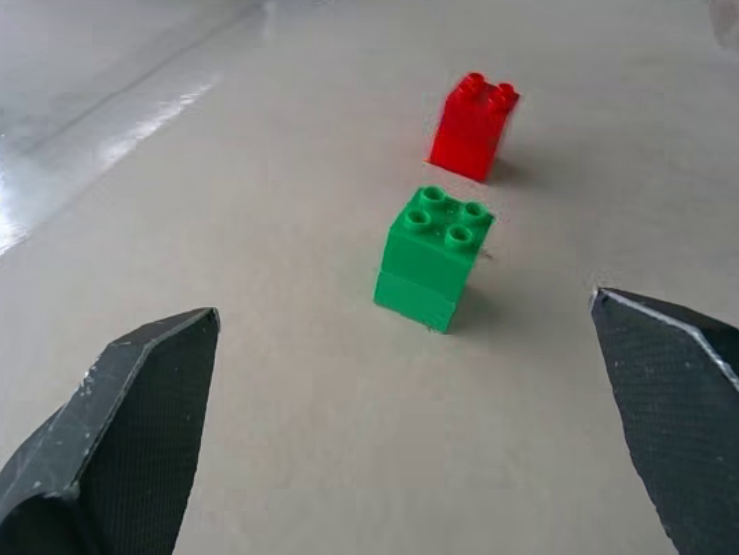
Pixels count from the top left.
depth of pixel [21, 455]
Give it in centimetres. Roughly is fine. Write numbers in words.
=> Six centimetres.
depth of pixel [191, 322]
Give it in centimetres. Roughly is fine. Write numbers in words.
=> Nine centimetres.
depth of pixel [117, 243]
Give it in centimetres. Roughly is fine. Write numbers in words.
=> Twenty-two centimetres.
depth of pixel [208, 273]
Give it in centimetres. Roughly is fine. Write numbers in words.
=> Twenty-one centimetres.
